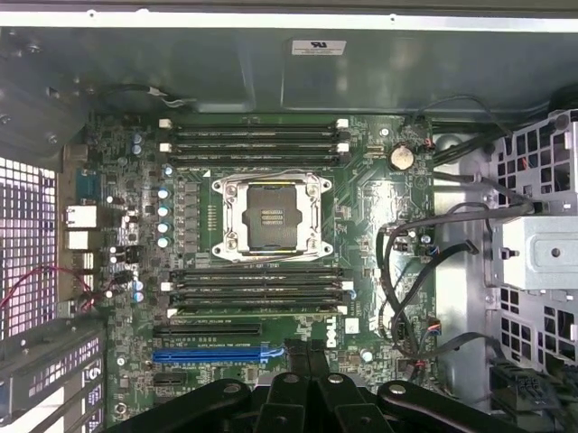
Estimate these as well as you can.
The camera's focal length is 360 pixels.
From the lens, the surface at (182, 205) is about 30.7 cm away.
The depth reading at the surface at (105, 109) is 28.9 cm.
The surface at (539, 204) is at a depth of 26.2 cm.
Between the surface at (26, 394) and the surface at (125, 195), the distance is 16.0 cm.
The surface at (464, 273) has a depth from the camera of 32.8 cm.
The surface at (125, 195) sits 30.7 cm from the camera.
